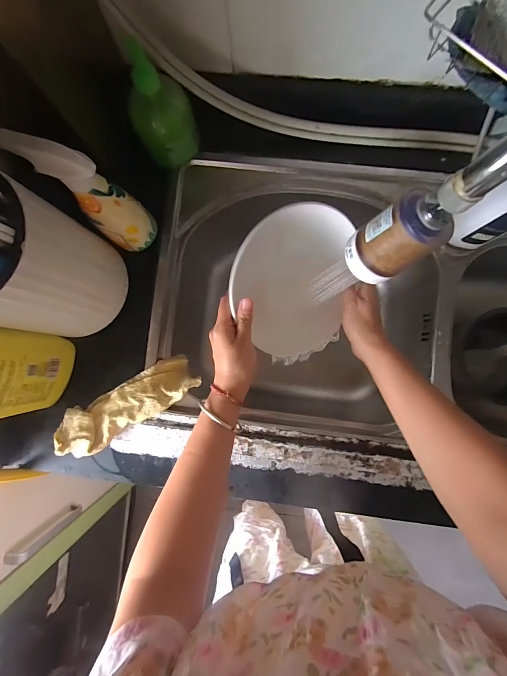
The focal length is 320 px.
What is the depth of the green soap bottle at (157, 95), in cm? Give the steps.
Opposite edges: (126, 39), (187, 164)
Real span ≈ 18.3 cm
Span in pixels = sqrt((187 - 126)^2 + (164 - 39)^2) = 139 px
Distance from the camera = focal length * real span / span in pixels = 320 * 18.3 / 139 = 42.1 cm
